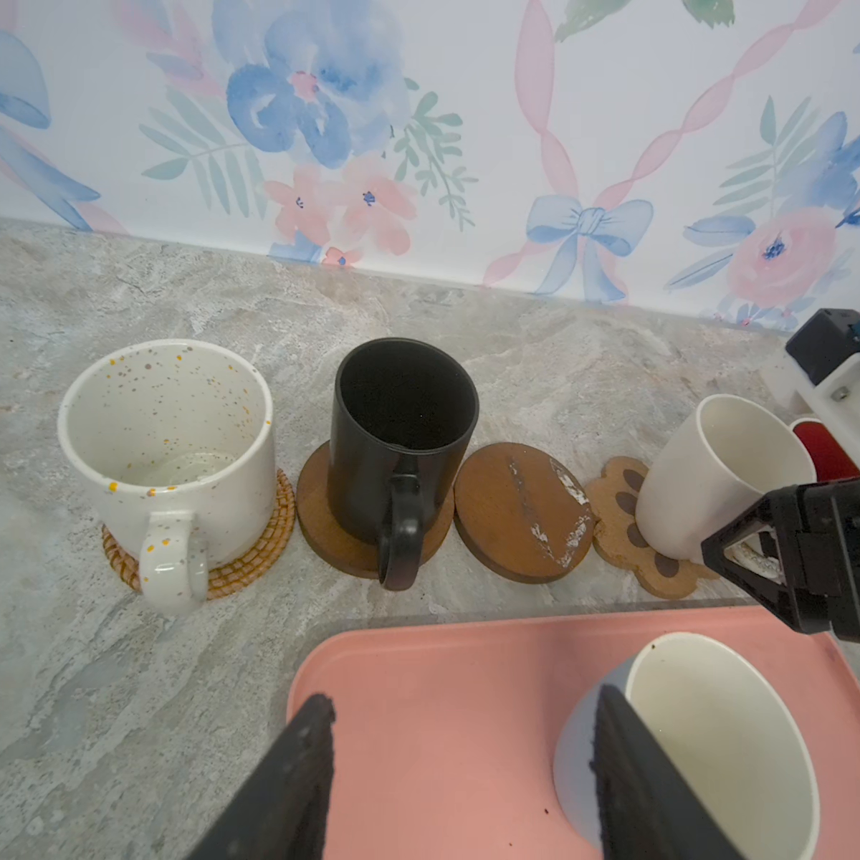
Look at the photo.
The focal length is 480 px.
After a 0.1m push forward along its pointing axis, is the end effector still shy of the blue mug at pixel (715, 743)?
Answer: No
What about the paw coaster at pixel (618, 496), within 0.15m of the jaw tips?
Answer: No
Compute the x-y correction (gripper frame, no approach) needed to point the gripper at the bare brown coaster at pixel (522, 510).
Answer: Right: 0.048m; down: 0.117m
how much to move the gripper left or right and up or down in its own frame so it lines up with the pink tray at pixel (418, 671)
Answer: Left: 0.023m; down: 0.151m
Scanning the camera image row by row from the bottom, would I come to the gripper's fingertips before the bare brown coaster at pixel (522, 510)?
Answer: Yes
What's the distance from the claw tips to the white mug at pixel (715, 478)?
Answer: 0.255m
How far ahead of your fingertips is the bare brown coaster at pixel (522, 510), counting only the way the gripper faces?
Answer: 0.231m
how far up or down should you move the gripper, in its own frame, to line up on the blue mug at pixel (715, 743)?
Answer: Down: 0.139m
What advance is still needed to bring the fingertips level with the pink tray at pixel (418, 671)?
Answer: 0.130m
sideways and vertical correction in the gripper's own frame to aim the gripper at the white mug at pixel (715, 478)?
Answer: Right: 0.158m; down: 0.066m
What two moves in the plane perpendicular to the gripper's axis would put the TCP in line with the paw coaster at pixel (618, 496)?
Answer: Right: 0.132m; down: 0.129m
